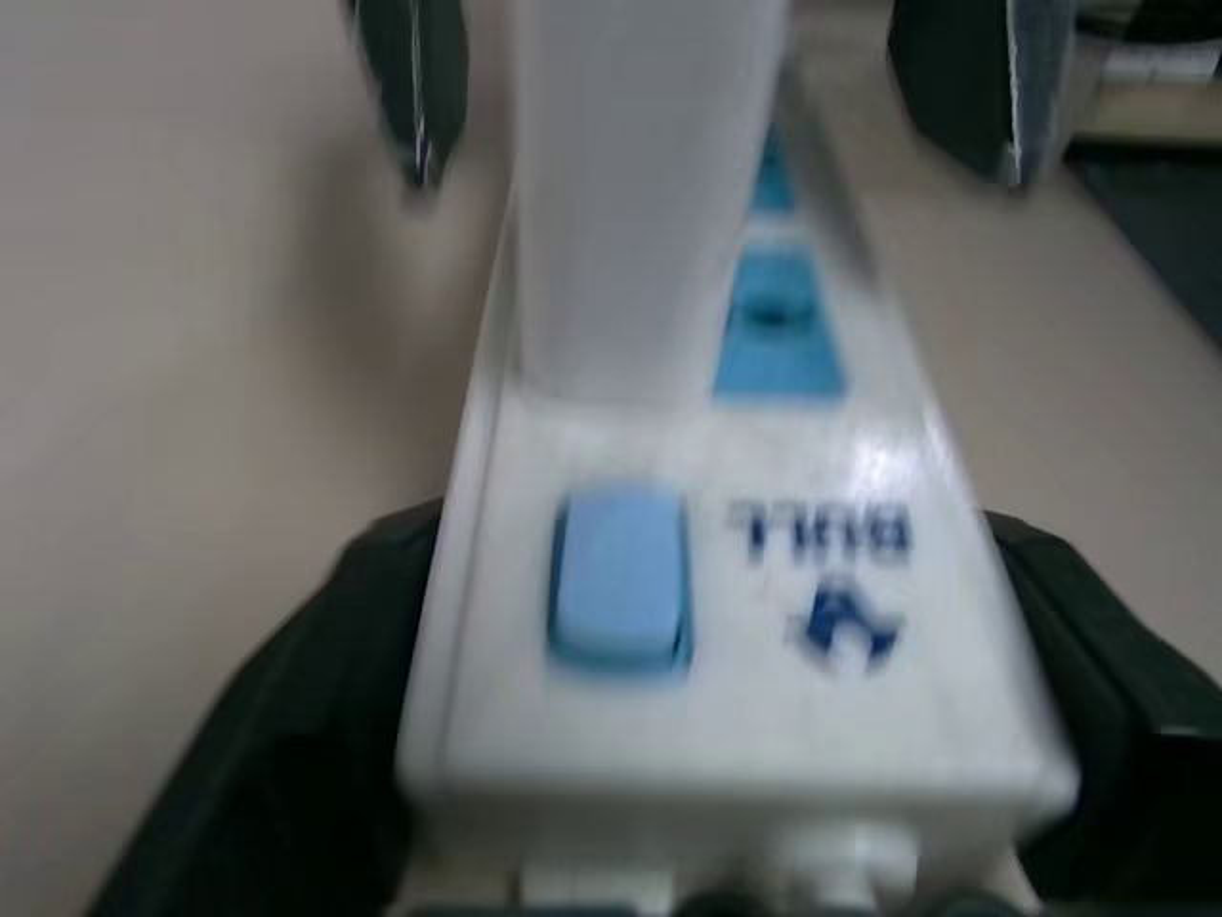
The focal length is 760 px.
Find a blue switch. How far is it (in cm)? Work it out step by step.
Position in the image: (615, 575)
Edge pixels: (552, 576), (686, 576)
Size in pixels = 686 − 552 = 134 px
Real size ≈ 1.2 cm
Depth = focal length × real size ÷ size in pixels = 760 × 1.2 ÷ 134 = 6.8 cm
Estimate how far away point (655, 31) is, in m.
0.058
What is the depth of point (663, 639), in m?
0.065
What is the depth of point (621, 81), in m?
0.061
